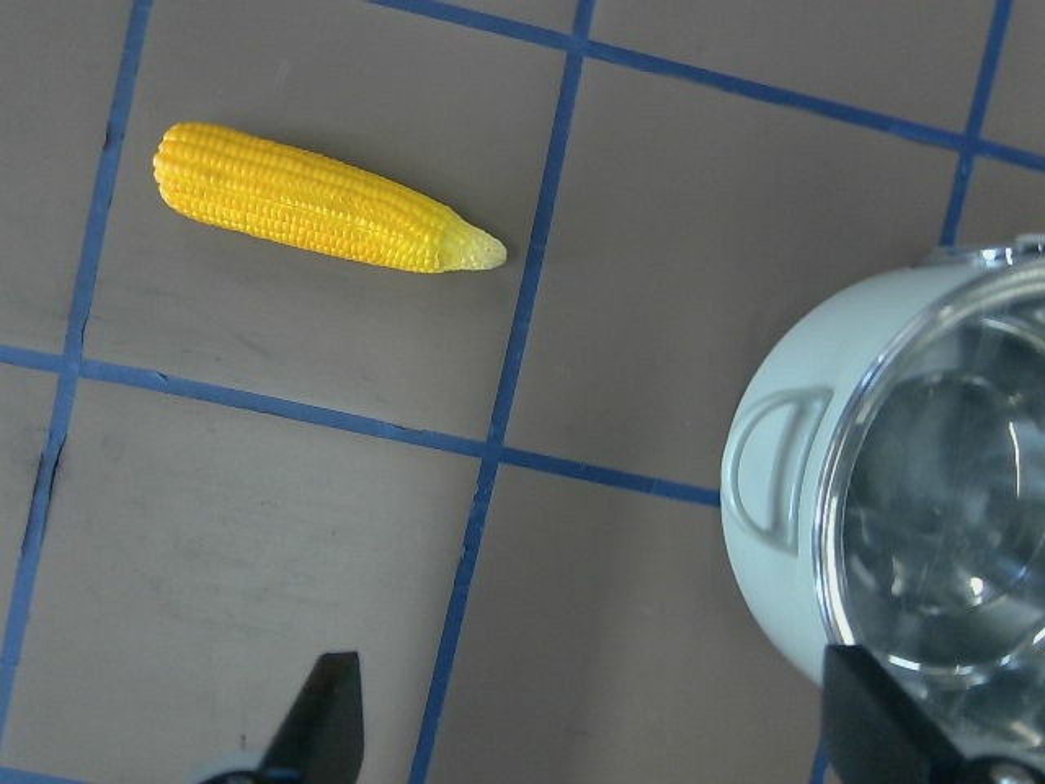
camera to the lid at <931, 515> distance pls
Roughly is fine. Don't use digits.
Four hundred twenty-two millimetres
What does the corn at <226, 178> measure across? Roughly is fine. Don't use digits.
Forty-five millimetres
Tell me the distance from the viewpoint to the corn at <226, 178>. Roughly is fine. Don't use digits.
Three hundred seventy-eight millimetres
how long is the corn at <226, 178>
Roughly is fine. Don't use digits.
One hundred eighty-three millimetres
